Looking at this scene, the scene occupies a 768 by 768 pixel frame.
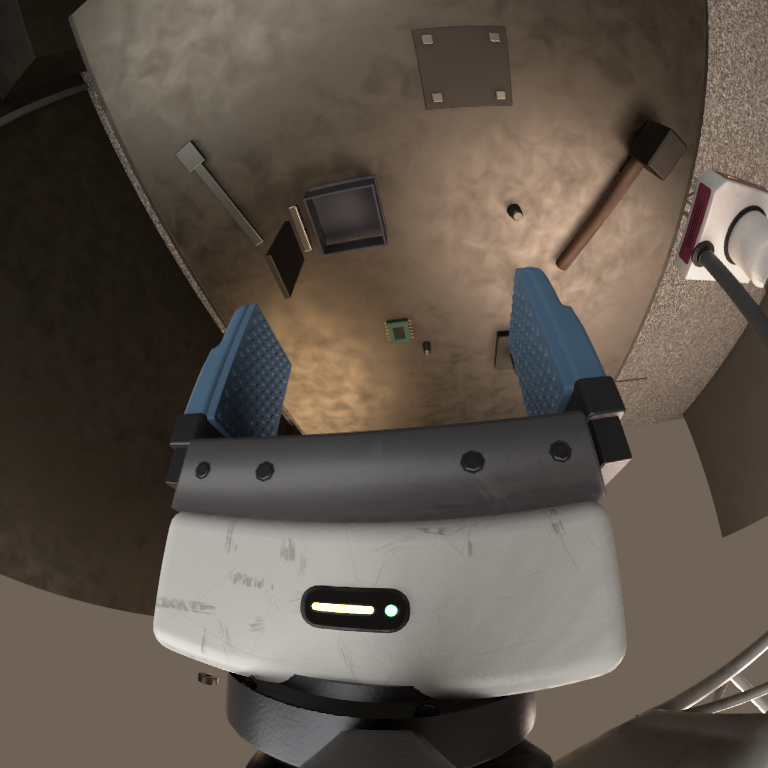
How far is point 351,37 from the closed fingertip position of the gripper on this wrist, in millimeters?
516

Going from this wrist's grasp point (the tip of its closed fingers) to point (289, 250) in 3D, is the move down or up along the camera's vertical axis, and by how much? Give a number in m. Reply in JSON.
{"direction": "up", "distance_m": 0.181}

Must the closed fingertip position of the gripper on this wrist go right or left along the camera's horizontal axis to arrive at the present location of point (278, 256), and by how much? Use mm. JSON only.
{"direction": "left", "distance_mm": 152}

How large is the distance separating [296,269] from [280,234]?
0.07 metres

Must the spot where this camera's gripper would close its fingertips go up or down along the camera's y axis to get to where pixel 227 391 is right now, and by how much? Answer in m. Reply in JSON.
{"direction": "down", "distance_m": 0.027}

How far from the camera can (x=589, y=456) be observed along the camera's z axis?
57 mm

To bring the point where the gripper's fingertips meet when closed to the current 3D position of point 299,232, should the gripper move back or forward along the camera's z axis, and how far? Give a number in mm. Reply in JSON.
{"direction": "forward", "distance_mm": 419}

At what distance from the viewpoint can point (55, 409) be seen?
780mm

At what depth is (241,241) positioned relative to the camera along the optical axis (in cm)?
60.7

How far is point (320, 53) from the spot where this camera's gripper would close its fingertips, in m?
0.52

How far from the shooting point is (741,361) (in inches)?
65.15

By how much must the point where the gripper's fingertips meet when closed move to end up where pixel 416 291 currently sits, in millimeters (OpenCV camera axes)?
(68, -174, 582)

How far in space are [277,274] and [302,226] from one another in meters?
0.15

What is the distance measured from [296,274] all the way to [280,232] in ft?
0.24

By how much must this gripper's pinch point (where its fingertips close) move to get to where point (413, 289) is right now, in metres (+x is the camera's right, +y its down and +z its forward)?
(0.061, -0.177, 0.578)

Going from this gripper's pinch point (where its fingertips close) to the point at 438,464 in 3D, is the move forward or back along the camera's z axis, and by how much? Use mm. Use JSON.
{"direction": "back", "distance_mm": 66}

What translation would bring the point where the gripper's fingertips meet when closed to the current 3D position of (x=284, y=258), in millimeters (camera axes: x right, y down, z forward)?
(-149, -161, 336)

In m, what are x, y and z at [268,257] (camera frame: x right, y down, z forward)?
(-0.157, -0.172, 0.424)

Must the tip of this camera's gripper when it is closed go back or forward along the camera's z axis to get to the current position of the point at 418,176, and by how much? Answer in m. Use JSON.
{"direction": "forward", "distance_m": 0.377}

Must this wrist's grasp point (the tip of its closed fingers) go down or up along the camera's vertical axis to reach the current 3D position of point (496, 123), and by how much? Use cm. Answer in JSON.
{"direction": "up", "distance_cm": 39.5}
